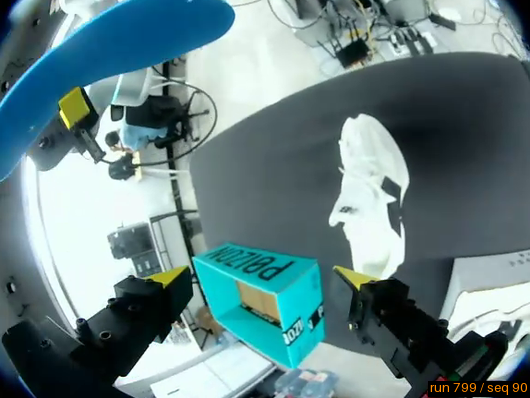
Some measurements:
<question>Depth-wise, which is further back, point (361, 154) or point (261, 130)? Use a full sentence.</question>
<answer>From the camera's viewpoint, the farther of point (361, 154) and point (261, 130) is point (261, 130).</answer>
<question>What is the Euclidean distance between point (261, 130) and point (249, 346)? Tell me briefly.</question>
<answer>Straight-line distance, point (261, 130) to point (249, 346): 133.9 inches.</answer>
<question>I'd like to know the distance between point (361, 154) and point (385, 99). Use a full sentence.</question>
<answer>In the real scene, point (361, 154) and point (385, 99) are separated by 5.1 inches, point to point.</answer>
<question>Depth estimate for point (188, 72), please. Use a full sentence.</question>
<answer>Point (188, 72) has a depth from the camera of 87.0 inches.</answer>
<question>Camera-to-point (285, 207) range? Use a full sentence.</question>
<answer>Relative to the camera, point (285, 207) sits at a depth of 19.4 inches.</answer>
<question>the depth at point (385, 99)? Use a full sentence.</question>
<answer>Point (385, 99) sits 10.6 inches from the camera.</answer>
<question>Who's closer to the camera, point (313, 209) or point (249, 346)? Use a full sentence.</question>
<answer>In the depth comparison of point (313, 209) and point (249, 346), the closer one is point (313, 209).</answer>
